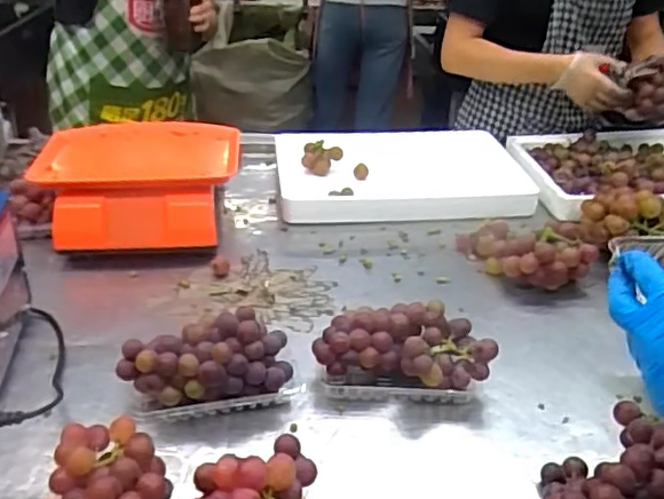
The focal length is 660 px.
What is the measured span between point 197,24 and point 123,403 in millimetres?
1180

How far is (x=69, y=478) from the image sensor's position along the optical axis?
57.2cm

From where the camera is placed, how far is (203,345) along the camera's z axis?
720 millimetres

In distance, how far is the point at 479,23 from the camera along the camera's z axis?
127.3cm

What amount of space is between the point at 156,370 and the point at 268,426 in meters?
0.14

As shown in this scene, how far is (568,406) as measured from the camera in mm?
740

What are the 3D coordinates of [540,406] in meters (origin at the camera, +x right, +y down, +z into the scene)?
(0.233, 0.176, 0.740)

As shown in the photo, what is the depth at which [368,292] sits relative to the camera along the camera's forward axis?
37.58 inches

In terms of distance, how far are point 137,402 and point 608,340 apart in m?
0.58

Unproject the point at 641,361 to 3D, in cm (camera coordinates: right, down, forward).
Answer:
(21.2, 7.6, 45.4)

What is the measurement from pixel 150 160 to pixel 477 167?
60.0cm

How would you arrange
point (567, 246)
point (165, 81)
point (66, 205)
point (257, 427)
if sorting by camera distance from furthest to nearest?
point (165, 81) → point (66, 205) → point (567, 246) → point (257, 427)

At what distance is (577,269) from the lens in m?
0.93

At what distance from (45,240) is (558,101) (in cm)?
95.6

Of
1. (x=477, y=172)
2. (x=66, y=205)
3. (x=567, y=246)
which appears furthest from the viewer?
(x=477, y=172)

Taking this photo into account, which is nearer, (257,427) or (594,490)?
(594,490)

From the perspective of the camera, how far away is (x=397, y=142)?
133.5 centimetres

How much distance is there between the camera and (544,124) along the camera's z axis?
133.5 centimetres

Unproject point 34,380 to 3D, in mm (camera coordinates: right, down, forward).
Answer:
(-353, 156, 789)

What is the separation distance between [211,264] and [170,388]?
31.5 cm

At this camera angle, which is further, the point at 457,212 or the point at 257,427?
the point at 457,212

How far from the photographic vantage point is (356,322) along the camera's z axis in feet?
2.50
